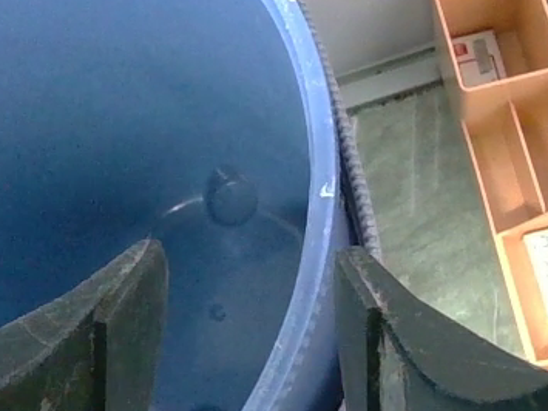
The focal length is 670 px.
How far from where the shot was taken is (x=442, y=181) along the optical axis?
484 millimetres

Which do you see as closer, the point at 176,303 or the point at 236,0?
the point at 236,0

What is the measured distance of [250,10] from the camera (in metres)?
0.229

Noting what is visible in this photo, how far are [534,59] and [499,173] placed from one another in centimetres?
8.3

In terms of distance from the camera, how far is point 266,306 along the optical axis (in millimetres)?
446

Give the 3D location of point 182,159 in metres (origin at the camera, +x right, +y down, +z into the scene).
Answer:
(-0.059, -0.030, 0.435)

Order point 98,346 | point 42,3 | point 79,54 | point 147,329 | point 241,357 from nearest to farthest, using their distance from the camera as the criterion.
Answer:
1. point 98,346
2. point 147,329
3. point 42,3
4. point 79,54
5. point 241,357

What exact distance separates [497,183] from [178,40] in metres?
0.243

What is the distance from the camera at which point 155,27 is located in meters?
0.303

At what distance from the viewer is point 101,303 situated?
4.10 inches

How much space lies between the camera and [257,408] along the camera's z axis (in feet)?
0.524

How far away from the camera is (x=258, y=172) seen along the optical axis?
445mm

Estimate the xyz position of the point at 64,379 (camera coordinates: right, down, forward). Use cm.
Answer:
(-2.5, 2.0, 7.9)

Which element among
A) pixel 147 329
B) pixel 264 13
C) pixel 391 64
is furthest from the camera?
pixel 391 64

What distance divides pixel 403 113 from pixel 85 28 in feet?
0.900

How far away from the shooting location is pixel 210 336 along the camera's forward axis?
17.84 inches

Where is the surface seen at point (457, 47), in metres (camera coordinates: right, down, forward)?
(0.135, -0.117, 0.488)

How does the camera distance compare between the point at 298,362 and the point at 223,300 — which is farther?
the point at 223,300

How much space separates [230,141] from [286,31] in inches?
8.97

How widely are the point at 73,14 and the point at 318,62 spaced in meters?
0.159

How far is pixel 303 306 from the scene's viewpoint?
16.5cm

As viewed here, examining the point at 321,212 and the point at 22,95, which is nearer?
the point at 321,212

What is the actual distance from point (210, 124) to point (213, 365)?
16.1 cm
